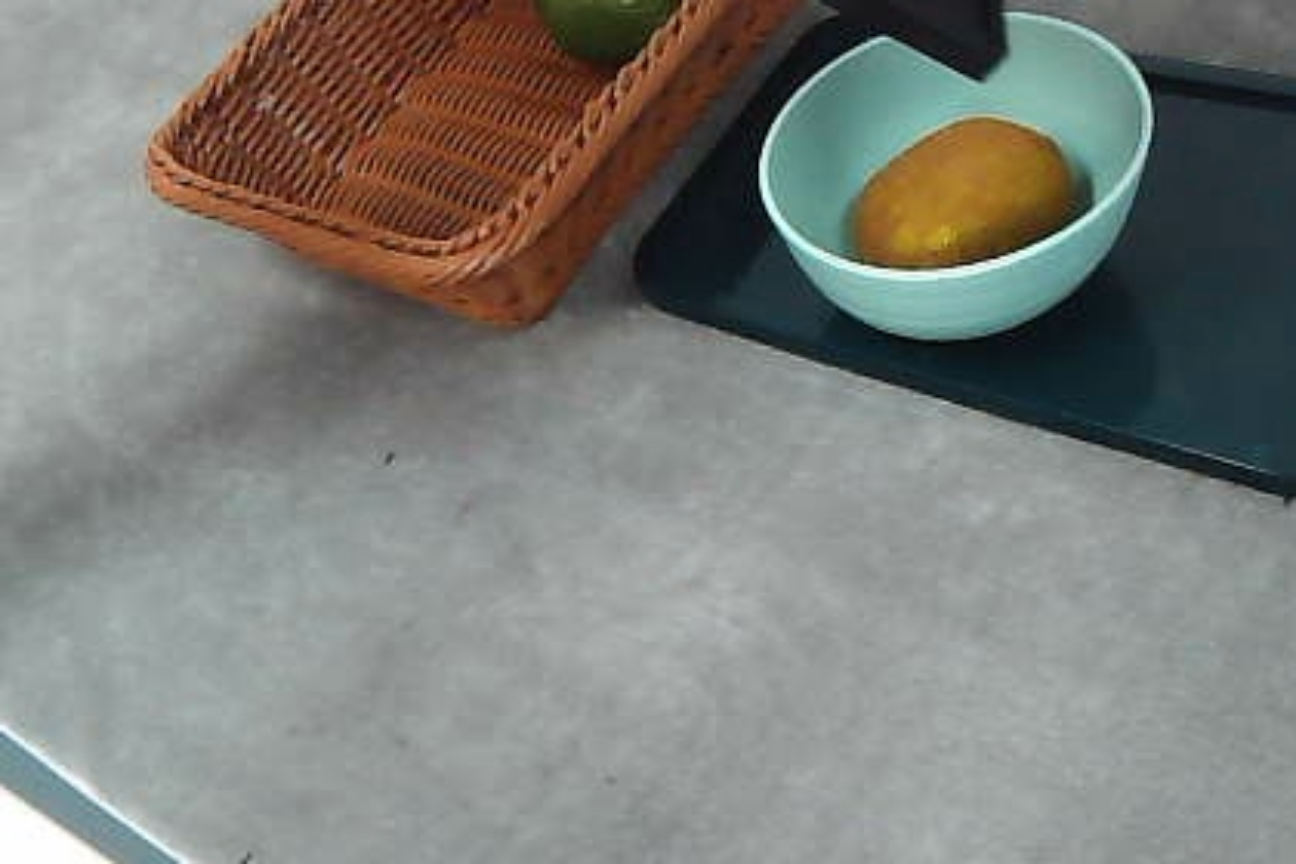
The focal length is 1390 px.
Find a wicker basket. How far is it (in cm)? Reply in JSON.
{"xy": [399, 128], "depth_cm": 60.4}
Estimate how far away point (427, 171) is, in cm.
58.3
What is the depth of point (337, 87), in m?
0.596
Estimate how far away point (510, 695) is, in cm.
43.7
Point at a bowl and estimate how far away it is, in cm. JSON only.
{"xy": [1063, 81], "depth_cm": 45.3}
